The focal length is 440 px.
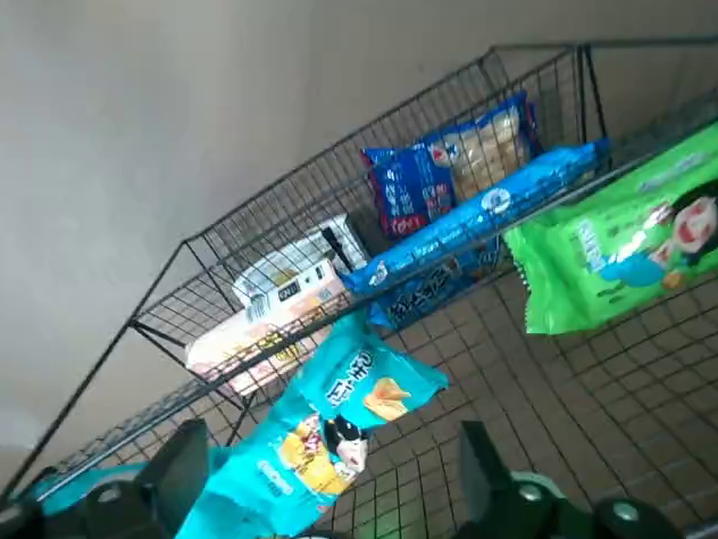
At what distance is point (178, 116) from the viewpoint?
0.53 metres

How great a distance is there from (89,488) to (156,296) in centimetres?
39.3

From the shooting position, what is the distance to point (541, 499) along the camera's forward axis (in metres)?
0.09

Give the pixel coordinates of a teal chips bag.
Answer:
(337,428)

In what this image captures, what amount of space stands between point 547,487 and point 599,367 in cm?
53.1

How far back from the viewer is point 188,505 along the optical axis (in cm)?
12.4

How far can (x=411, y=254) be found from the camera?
0.35m

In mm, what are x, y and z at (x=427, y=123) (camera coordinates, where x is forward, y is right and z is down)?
(515, 80, -171)

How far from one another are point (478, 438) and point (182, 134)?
20.81 inches

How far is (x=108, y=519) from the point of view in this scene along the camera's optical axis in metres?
0.09

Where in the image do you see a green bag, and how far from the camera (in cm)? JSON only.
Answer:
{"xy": [632, 247], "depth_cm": 16.1}

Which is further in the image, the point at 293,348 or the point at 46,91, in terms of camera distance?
the point at 46,91

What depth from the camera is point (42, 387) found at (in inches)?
24.87

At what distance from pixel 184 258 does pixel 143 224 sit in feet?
0.22

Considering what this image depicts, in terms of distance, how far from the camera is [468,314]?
563mm

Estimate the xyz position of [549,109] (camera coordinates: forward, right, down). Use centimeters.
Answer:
(50.1, 21.8, -18.3)

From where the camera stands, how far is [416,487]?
0.63 m

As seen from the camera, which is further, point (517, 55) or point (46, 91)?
point (46, 91)

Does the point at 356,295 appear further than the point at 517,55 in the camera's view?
No
